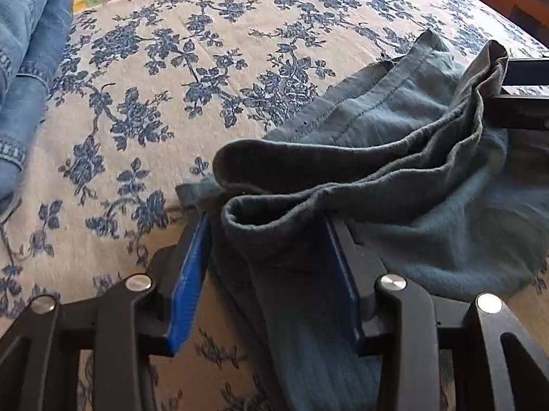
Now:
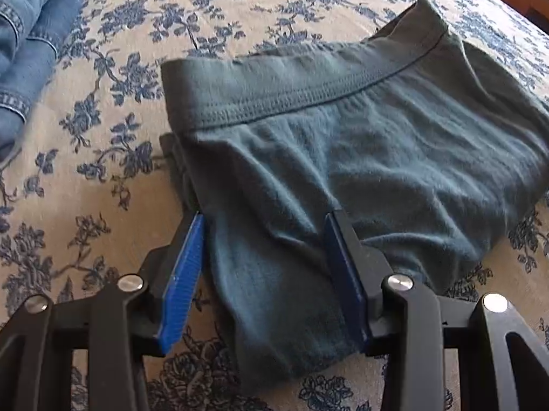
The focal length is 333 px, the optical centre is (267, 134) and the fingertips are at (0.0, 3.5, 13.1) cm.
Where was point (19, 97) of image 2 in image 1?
[13, 144]
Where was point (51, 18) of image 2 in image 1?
[39, 50]
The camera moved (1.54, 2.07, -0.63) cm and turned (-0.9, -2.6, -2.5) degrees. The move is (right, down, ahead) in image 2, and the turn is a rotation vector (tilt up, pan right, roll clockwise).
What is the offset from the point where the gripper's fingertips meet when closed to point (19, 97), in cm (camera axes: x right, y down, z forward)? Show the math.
Same point in image 1: (13, 144)
Lens distortion: too large to triangulate
Estimated depth ~ 16.9 cm
Right of the camera ~ -15.9 cm
Down from the camera ~ -2.4 cm
From the fingertips = (right, down, depth) - fingertips = (-15.9, -2.4, 16.9) - (0.0, 3.5, 13.1) = (-15.9, -5.9, 3.8) cm
If I closed now, would that point be between the fingertips? no
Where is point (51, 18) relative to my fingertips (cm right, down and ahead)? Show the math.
Same point in image 1: (39, 50)
Lens distortion: too large to triangulate
Estimated depth ~ 22.3 cm
Right of the camera ~ -18.1 cm
Down from the camera ~ -9.7 cm
From the fingertips = (right, down, depth) - fingertips = (-18.1, -9.7, 22.3) - (0.0, 3.5, 13.1) = (-18.1, -13.2, 9.2) cm
If I closed now, would that point be between the fingertips? no
